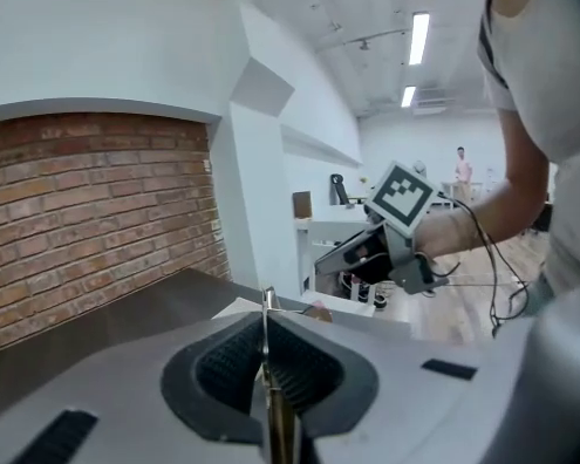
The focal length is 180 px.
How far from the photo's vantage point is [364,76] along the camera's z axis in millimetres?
2511

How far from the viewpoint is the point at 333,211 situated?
182.9 cm

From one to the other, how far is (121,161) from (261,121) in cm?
71.1

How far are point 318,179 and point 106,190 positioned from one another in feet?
6.450

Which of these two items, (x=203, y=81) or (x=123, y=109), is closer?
(x=123, y=109)

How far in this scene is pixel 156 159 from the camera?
21.75 inches

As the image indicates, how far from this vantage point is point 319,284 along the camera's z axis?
72.68 inches

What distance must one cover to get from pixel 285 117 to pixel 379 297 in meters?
1.650

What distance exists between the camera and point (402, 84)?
8.823ft

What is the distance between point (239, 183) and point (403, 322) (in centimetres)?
74.7

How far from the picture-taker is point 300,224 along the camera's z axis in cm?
144.7

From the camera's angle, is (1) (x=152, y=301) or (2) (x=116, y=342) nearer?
(2) (x=116, y=342)

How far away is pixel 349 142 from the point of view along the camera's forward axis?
298.1 cm

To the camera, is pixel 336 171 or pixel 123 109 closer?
pixel 123 109

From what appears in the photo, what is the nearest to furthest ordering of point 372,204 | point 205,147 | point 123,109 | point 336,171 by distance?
point 372,204 < point 123,109 < point 205,147 < point 336,171

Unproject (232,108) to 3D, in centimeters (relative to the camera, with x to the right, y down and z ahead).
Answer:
(-24.3, -56.1, 65.9)

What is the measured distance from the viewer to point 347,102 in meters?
3.276

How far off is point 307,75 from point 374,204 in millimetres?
2078

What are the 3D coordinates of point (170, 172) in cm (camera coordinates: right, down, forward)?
(-49.8, -25.0, 61.3)

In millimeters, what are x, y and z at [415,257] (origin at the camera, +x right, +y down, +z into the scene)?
(157, 32, 203)

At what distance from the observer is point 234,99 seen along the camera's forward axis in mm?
657

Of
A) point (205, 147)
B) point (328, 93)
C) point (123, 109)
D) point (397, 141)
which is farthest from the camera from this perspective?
point (397, 141)

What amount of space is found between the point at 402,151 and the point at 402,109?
1060mm
